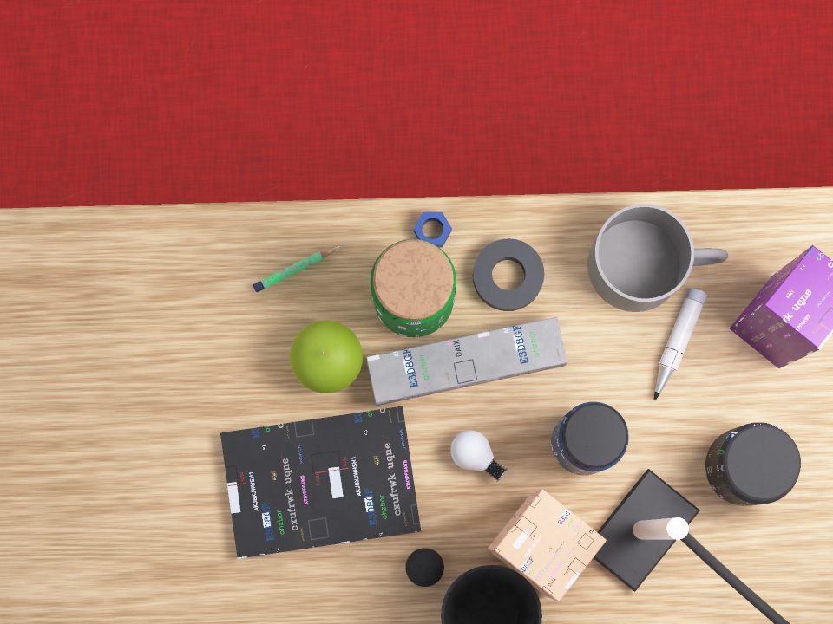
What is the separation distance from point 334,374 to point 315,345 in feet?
0.11

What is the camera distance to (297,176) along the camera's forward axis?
2.67m

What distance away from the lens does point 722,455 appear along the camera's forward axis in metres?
1.79

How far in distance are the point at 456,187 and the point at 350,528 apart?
2.927ft

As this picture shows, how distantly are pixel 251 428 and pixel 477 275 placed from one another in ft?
0.86

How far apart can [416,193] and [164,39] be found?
1.327ft

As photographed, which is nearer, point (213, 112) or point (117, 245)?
point (117, 245)

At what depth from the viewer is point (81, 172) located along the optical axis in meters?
2.67

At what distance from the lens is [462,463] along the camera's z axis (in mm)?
1854

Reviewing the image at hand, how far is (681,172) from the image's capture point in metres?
2.67

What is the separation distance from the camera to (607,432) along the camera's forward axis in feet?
5.76

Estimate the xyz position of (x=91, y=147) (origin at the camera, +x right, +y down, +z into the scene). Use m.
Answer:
(-0.441, -0.223, 2.674)

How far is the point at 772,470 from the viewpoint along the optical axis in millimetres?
1773

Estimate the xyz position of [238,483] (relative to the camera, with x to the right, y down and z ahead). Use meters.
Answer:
(-0.169, 0.163, 1.870)

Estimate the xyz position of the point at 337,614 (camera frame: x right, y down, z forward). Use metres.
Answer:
(-0.074, 0.286, 1.868)

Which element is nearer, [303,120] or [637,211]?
[637,211]

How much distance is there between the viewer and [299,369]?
1.84 metres

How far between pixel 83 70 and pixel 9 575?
3.286ft

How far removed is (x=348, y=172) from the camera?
2670mm

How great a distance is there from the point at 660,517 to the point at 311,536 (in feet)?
1.09
